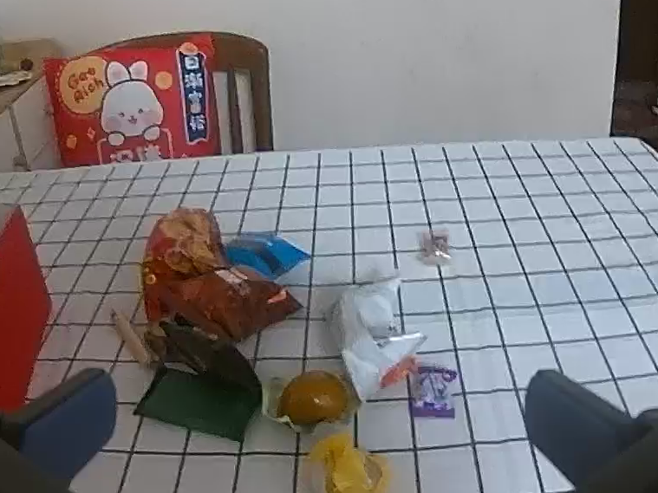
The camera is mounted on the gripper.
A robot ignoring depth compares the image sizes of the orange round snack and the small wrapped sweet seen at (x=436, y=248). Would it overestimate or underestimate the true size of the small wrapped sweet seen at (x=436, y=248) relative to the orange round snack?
underestimate

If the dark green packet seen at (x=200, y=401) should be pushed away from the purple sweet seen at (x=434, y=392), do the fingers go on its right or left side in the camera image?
right

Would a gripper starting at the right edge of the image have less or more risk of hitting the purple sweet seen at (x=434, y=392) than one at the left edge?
more

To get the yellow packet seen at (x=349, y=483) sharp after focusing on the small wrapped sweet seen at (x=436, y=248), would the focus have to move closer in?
yes

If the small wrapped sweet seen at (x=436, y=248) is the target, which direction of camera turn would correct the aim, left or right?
right

